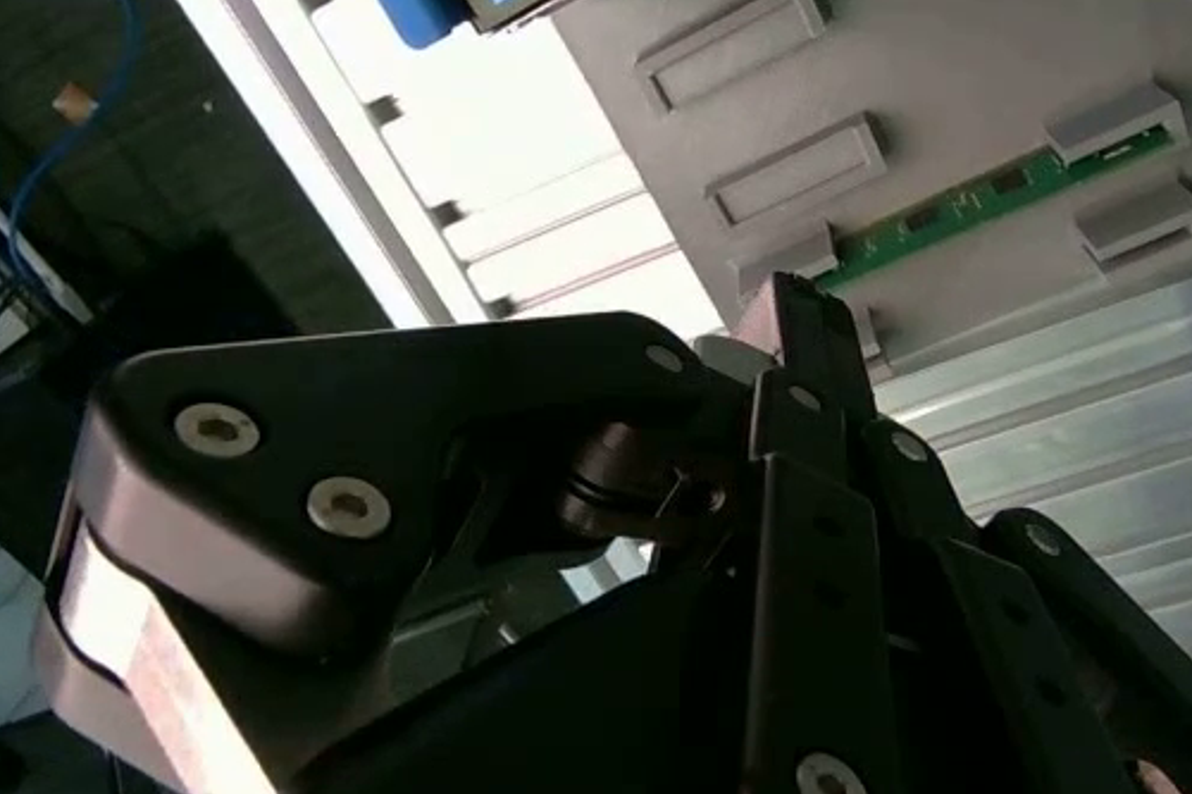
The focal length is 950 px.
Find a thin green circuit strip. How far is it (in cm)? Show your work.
Pixel: (981, 201)
Endpoints: (839, 260), (1158, 126)
Size in pixels = sqrt((1158 - 839)^2 + (260 - 126)^2) = 346 px
Physical size ≈ 10.3 cm
Distance from the camera = focal length * physical size / size in pixels = 950 * 10.3 / 346 = 28.3 cm
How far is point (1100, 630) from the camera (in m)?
0.108
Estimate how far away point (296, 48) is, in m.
0.301
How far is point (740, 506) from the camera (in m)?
0.100
